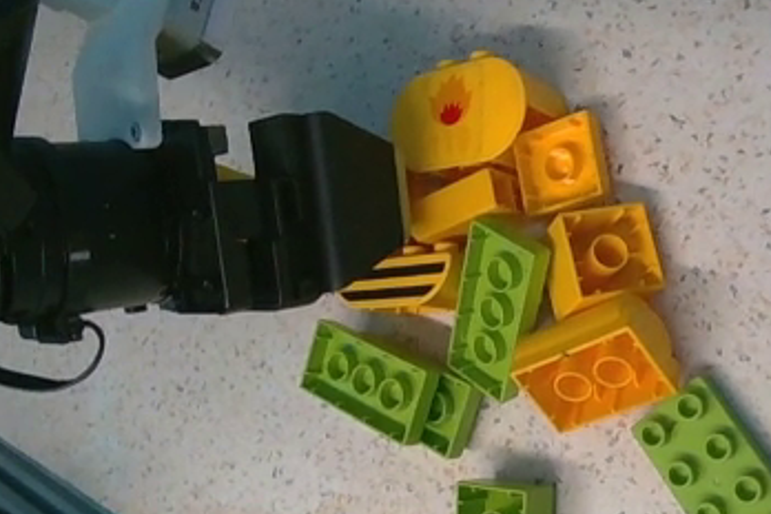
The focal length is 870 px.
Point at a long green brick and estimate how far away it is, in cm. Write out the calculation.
Pixel: (446, 433)
Endpoints: (440, 453), (463, 381)
Size in pixels = √((463 − 440)² + (453 − 381)²) = 76 px
Actual size ≈ 3.0 cm
Depth = focal length × actual size / size in pixels = 870 × 3.0 / 76 = 34.3 cm
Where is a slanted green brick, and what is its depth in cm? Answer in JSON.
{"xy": [506, 264], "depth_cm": 30.8}
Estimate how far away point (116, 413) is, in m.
0.504
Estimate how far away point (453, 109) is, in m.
0.324
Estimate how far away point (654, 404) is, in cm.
30.4
